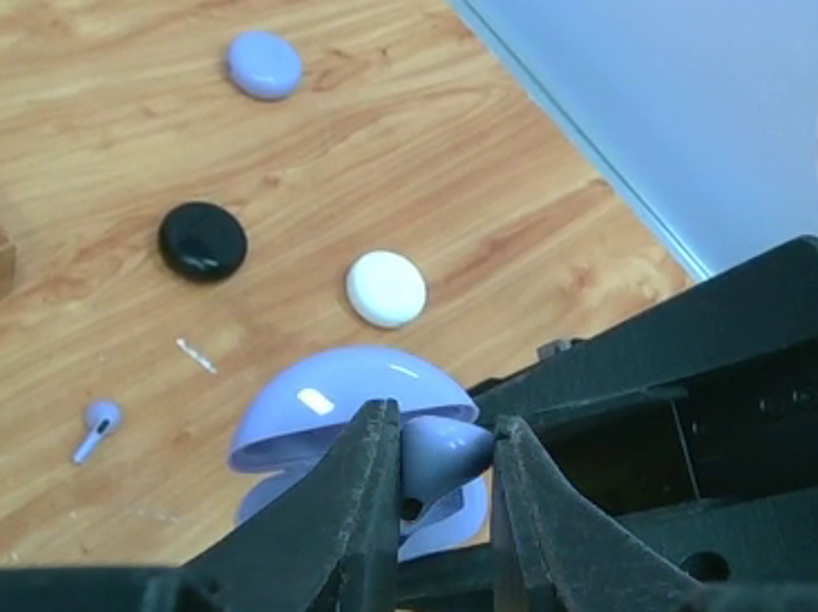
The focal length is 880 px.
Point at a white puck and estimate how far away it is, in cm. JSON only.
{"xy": [383, 282], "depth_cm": 52.3}
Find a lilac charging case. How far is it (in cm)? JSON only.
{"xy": [293, 418], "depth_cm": 15.3}
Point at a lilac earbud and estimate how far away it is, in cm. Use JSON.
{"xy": [106, 416], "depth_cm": 41.5}
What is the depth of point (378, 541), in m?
0.097
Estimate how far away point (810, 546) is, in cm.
16.6
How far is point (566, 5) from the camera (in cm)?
77.0
